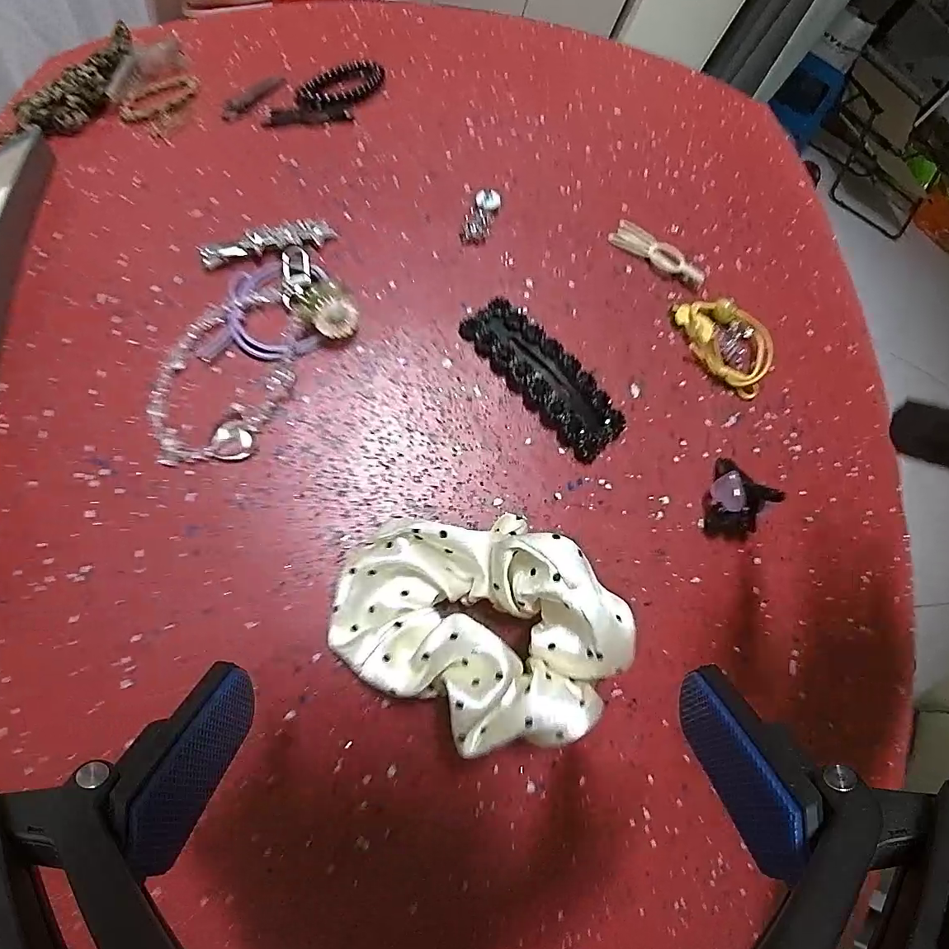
In three-dimensional space, how far apart are the white dotted scrunchie at (391, 632) and the black hair clip at (551, 382)? Round it.
Answer:
approx. 12 centimetres
How much does the white dotted scrunchie at (391, 632) measure along its longest side? Round it.
Answer:
approx. 10 centimetres
Which sits in front relative to the camera, the black hair clip at (551, 382) or the white dotted scrunchie at (391, 632)?
Answer:
the white dotted scrunchie
